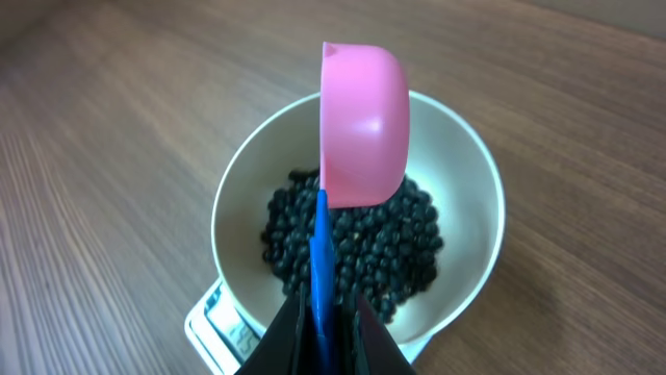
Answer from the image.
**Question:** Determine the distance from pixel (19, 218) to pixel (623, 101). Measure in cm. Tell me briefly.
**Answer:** The direct distance between pixel (19, 218) and pixel (623, 101) works out to 64.1 centimeters.

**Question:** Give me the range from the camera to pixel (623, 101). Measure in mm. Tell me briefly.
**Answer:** Pixel (623, 101) sits 290 millimeters from the camera.

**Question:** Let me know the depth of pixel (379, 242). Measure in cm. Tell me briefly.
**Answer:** Seen from the camera, pixel (379, 242) lies at a depth of 22.5 centimeters.

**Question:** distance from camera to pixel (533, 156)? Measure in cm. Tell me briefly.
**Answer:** Pixel (533, 156) appears at a camera distance of 28.6 centimeters.

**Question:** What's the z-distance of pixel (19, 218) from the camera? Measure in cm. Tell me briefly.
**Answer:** Along the camera's viewing axis, pixel (19, 218) is 39.6 centimeters out.

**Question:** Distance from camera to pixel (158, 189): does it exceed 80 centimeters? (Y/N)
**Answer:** N

